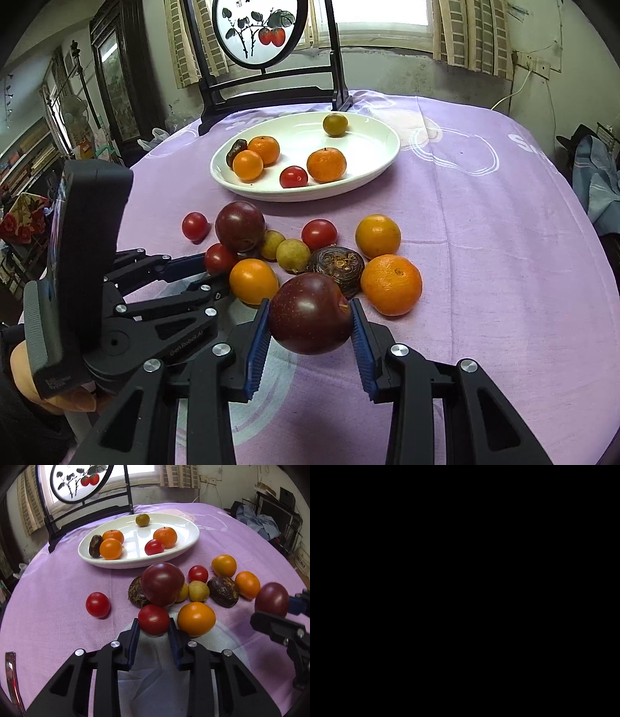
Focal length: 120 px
The big dark plum near [162, 584] and the white oval plate near [175, 555]: which one is nearer to the camera? the big dark plum
The orange near [196, 619] and the lone tomato near [98, 604]: which one is nearer to the camera? the orange
The spot at pixel [58, 609] and the red tomato near [153, 619]: which one is nearer to the camera? the red tomato near [153, 619]
The spot at pixel [154, 527] and the spot at pixel [214, 663]: which one is nearer to the camera? the spot at pixel [214, 663]
The spot at pixel [141, 640] and the spot at pixel [150, 527]: which one is nearer to the camera? the spot at pixel [141, 640]
